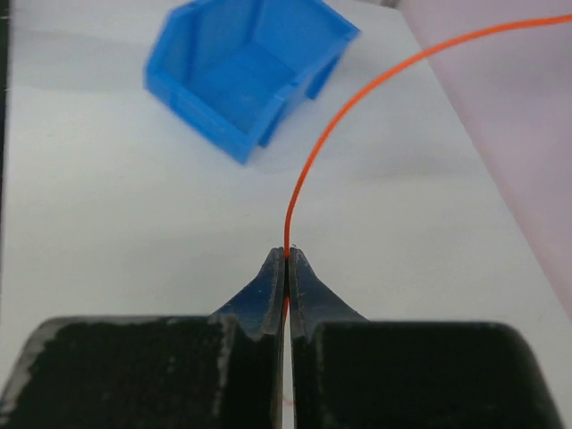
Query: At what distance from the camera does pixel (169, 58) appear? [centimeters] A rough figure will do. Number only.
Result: 39
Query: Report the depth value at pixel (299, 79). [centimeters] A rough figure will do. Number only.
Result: 38
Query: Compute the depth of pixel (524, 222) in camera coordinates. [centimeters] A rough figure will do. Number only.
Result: 59
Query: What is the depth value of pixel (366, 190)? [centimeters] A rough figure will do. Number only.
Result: 50
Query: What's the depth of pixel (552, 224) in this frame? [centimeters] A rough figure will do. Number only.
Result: 55
